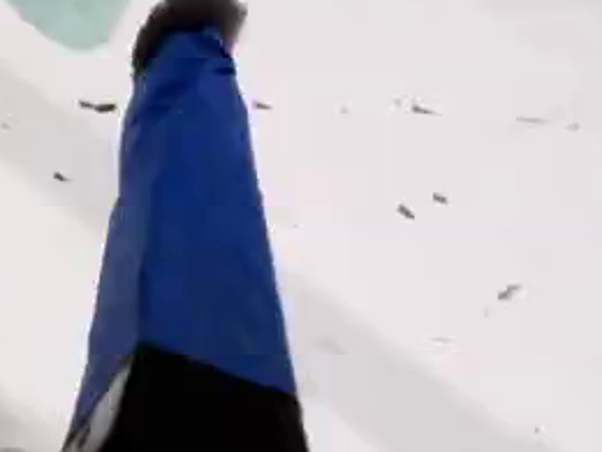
pixel (366, 358)-pixel (417, 22) closer to camera: Pixel (417, 22)
depth to pixel (28, 212): 13.9in
depth reading for pixel (475, 436): 12.0in
depth to pixel (313, 31): 10.1in
